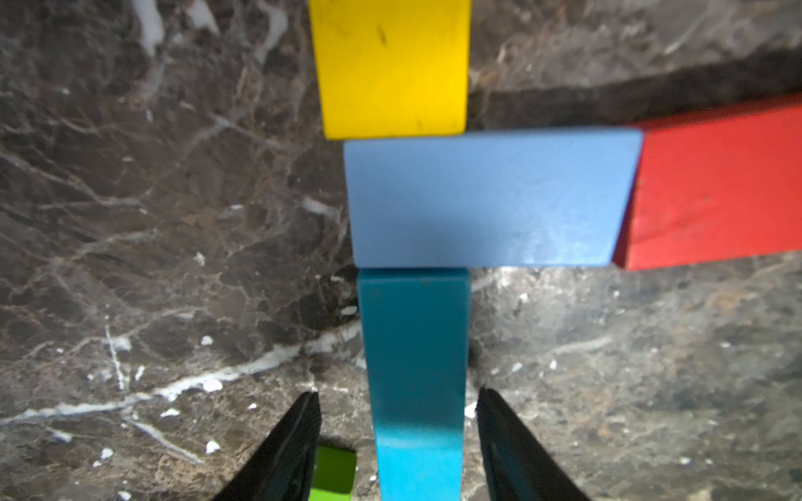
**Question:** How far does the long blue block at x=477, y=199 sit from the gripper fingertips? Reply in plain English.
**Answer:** The long blue block at x=477, y=199 is located 7.1 cm from the end effector's fingertips.

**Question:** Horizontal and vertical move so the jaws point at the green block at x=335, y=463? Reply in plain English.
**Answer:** Lining up the fingers on the green block at x=335, y=463 means moving them 2.3 cm left and 3.4 cm down.

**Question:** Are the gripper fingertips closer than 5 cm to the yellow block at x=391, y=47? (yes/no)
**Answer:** No

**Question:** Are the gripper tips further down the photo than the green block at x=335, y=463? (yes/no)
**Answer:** No.

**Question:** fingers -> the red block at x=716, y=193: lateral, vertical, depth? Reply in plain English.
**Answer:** The hand-frame displacement from the fingertips to the red block at x=716, y=193 is 6.5 cm right, 7.1 cm up and 0.8 cm back.

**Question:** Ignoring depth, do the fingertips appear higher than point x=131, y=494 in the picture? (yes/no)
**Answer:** Yes.

